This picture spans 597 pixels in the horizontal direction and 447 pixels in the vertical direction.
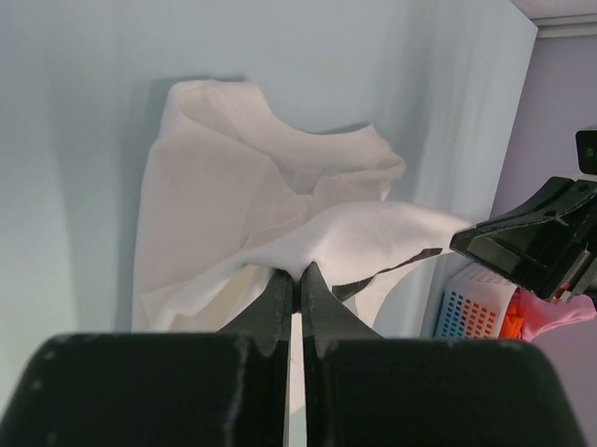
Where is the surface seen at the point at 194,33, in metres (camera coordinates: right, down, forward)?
(-0.058, -0.101, 0.198)

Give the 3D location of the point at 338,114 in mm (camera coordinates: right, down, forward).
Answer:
(31, -87, 300)

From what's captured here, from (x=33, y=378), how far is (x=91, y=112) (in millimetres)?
172

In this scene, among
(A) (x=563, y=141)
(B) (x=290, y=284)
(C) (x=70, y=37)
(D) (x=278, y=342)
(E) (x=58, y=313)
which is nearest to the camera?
(D) (x=278, y=342)

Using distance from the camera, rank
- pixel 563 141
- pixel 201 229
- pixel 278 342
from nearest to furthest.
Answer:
1. pixel 278 342
2. pixel 201 229
3. pixel 563 141

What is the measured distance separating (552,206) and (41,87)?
13.59 inches

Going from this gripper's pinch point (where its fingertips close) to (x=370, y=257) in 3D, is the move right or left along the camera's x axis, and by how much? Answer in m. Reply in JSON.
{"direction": "right", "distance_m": 0.041}

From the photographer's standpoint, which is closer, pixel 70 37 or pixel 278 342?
pixel 278 342

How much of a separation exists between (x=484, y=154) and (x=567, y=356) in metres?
0.45

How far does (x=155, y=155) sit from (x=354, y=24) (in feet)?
0.64

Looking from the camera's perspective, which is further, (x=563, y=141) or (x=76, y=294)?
(x=563, y=141)

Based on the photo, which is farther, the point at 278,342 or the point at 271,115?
the point at 271,115

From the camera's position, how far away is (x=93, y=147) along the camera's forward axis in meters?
0.18

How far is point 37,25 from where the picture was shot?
0.15 meters

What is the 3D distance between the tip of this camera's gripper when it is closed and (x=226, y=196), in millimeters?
105

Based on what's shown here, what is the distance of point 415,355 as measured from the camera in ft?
0.11

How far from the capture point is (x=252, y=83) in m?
0.23

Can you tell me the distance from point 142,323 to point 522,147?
73.6 centimetres

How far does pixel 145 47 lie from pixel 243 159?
0.08m

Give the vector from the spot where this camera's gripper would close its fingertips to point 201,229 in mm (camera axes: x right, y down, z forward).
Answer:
(-61, -11, 80)

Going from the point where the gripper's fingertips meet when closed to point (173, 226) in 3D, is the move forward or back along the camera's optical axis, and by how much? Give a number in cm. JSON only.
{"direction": "forward", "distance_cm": 6.6}

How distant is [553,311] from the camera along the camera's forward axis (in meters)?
0.59

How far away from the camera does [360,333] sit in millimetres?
78

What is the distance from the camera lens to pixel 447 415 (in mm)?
29

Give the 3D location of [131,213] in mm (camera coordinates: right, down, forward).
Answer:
(-93, -3, 197)

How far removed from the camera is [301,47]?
0.837ft

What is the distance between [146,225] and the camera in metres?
0.20
